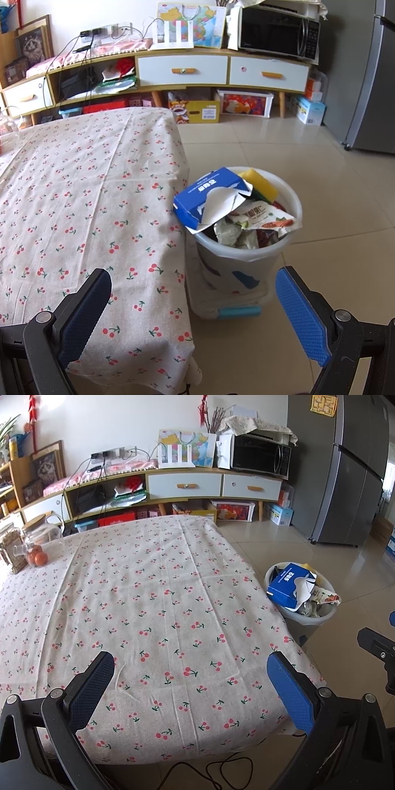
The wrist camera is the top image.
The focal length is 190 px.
* **depth order the spot at (91, 284) vs the white trash bin seen at (243, 267) - farther:** The white trash bin seen at (243, 267).
* **distance from the spot at (107, 93) to the white trash bin seen at (243, 267):** 1142 mm.
* **distant one of the spot at (247, 253), the spot at (228, 277):** The spot at (228, 277).
* **distance from camera to the spot at (346, 297):** 508 mm.
* **true distance the yellow sponge seen at (260, 185) to the torn blue tissue box seen at (210, 196):** 87 mm.
* **the yellow sponge seen at (260, 185)-the spot at (93, 280) closer to camera:** The spot at (93, 280).
* **spatial distance the spot at (241, 293) to the spot at (247, 253):** 179 mm.
